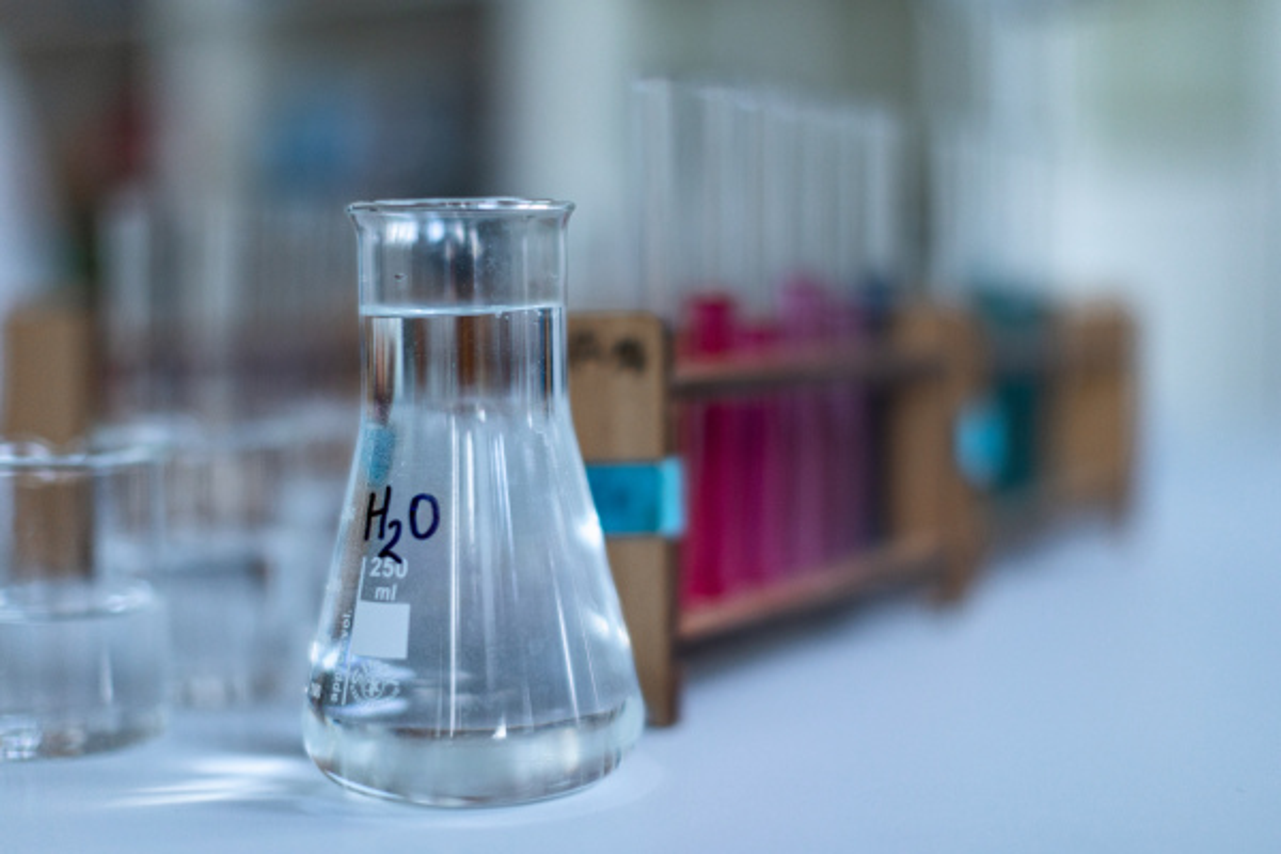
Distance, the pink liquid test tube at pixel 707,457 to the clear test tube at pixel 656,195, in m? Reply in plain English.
The actual distance between the pink liquid test tube at pixel 707,457 and the clear test tube at pixel 656,195 is close to 0.083 m.
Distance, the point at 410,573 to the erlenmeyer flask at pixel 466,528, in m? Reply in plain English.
The actual distance between the point at 410,573 and the erlenmeyer flask at pixel 466,528 is close to 0.018 m.
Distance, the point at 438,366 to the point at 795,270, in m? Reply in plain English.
The actual distance between the point at 438,366 and the point at 795,270 is close to 0.205 m.
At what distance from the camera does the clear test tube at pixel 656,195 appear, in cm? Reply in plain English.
The distance from the camera to the clear test tube at pixel 656,195 is 63.9 cm.
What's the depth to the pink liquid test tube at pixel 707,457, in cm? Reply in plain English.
Looking through the camera, the pink liquid test tube at pixel 707,457 is about 66.3 cm away.
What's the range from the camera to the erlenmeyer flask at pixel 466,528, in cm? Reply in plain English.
The distance from the camera to the erlenmeyer flask at pixel 466,528 is 54.4 cm.
